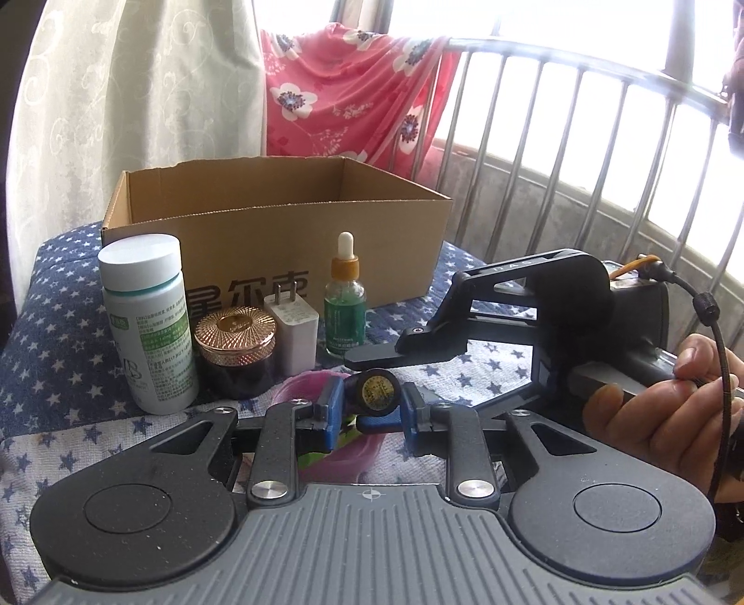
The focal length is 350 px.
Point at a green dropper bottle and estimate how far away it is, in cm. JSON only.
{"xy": [345, 303], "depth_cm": 25.3}
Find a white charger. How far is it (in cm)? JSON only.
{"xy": [293, 333], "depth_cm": 23.0}
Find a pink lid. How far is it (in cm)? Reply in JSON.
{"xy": [355, 459], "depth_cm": 17.4}
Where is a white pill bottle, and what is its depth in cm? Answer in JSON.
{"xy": [147, 321], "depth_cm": 15.9}
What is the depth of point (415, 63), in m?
1.104
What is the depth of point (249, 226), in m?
0.224
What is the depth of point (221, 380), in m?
0.209
